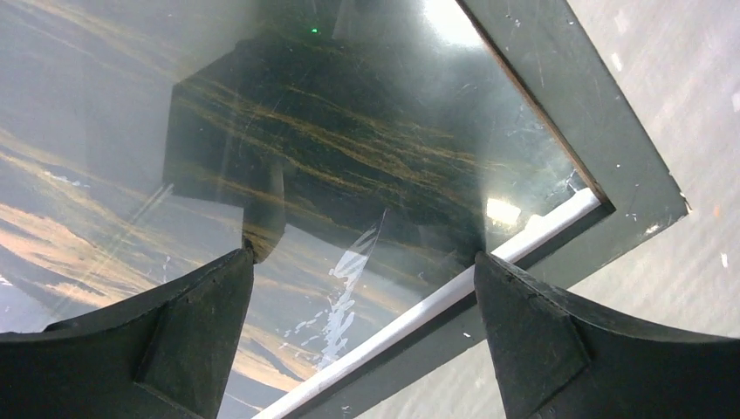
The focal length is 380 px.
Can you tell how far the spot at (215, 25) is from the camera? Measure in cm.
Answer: The distance from the camera to the spot at (215, 25) is 11.2 centimeters.
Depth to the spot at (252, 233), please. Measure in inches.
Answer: The spot at (252, 233) is at a depth of 5.9 inches.
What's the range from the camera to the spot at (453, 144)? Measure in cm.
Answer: The range from the camera to the spot at (453, 144) is 13.2 centimeters.
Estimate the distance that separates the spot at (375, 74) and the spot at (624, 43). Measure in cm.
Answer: The real-world distance between the spot at (375, 74) and the spot at (624, 43) is approximately 8.0 centimeters.
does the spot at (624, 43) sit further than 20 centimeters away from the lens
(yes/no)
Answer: no
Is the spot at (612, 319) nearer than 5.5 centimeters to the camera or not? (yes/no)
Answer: no
